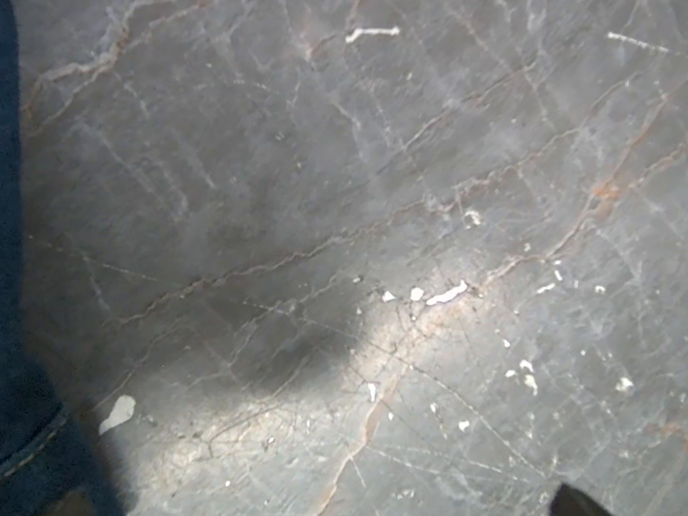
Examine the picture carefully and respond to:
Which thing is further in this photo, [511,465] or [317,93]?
[511,465]

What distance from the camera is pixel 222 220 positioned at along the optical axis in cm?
12.0

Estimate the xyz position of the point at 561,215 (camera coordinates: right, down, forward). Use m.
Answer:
(0.066, -0.013, 0.152)

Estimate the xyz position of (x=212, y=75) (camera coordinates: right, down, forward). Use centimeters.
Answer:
(-3.2, -4.2, 11.3)

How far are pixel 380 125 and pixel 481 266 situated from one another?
0.05 metres

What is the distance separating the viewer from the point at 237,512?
0.447 ft

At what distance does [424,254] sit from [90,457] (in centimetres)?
10.0

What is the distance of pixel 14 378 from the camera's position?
102mm

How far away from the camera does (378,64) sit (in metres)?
0.12

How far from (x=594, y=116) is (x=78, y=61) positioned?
0.472 ft

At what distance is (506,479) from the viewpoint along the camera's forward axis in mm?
164

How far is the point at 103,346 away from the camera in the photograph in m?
0.12

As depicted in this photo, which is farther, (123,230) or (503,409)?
(503,409)

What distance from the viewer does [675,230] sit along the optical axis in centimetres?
16.7

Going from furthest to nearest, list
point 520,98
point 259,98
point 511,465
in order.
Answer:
point 511,465 > point 520,98 > point 259,98

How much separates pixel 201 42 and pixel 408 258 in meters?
0.08

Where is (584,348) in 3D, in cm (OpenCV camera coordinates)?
(7.9, 2.8, 16.4)

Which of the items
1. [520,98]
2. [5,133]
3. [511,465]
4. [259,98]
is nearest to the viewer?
[5,133]

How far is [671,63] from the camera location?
0.505 feet

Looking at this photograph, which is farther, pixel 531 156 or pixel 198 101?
pixel 531 156

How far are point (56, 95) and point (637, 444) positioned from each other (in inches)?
8.24

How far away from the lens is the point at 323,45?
120mm

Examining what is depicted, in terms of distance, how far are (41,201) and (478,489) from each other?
0.492ft
